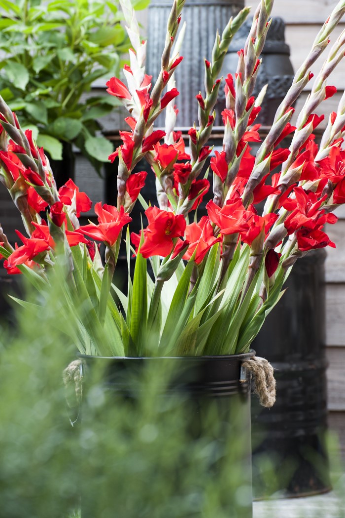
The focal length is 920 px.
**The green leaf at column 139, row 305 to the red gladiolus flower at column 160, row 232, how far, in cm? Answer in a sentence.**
The Euclidean distance from the green leaf at column 139, row 305 to the red gladiolus flower at column 160, row 232 measures 16.8 cm.

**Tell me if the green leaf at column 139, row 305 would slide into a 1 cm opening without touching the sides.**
No

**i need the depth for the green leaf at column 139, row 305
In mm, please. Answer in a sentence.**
The camera is separated from the green leaf at column 139, row 305 by 1569 mm.

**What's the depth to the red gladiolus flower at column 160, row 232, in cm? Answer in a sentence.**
From the viewpoint of this photo, the red gladiolus flower at column 160, row 232 is 146.0 cm away.

